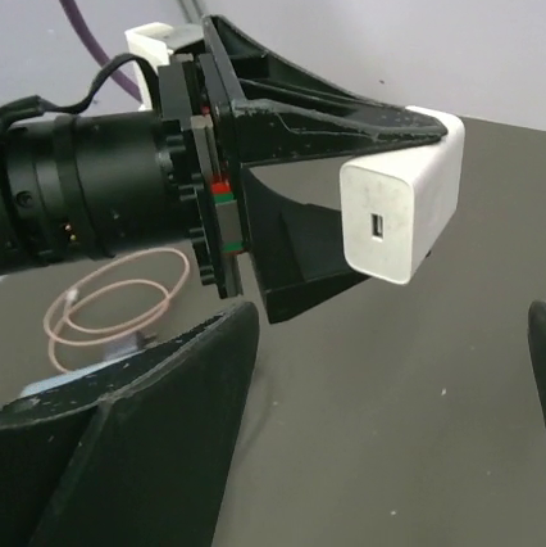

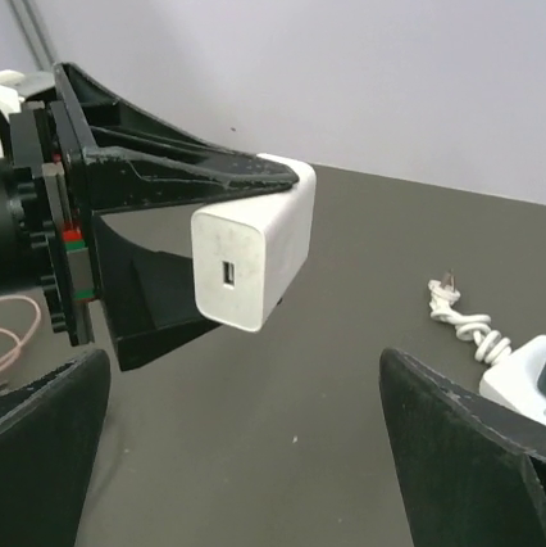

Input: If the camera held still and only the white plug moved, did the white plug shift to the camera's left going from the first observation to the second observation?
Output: yes
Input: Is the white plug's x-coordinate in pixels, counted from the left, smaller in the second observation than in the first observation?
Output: yes
